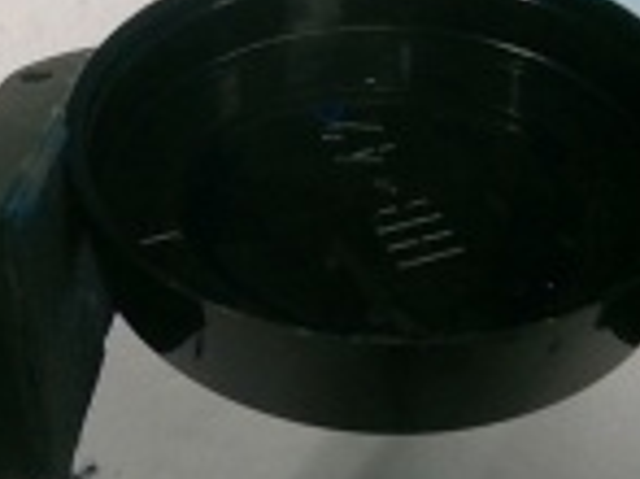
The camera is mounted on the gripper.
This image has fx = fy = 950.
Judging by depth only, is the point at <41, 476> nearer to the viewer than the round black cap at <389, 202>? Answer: Yep.
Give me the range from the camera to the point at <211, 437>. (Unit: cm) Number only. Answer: 14.0
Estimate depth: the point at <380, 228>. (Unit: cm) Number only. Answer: 10.1
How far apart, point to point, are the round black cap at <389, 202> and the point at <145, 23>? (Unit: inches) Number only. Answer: 1.3
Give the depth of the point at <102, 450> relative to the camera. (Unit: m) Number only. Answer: 0.141
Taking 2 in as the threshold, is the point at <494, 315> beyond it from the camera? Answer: Yep.
